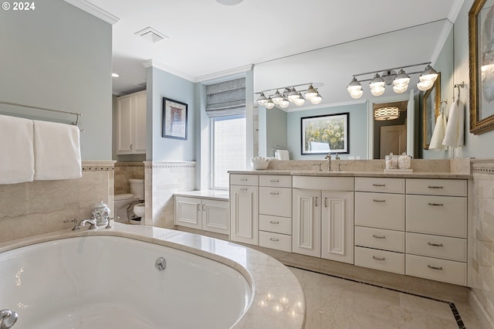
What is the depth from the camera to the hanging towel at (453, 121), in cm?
191.6
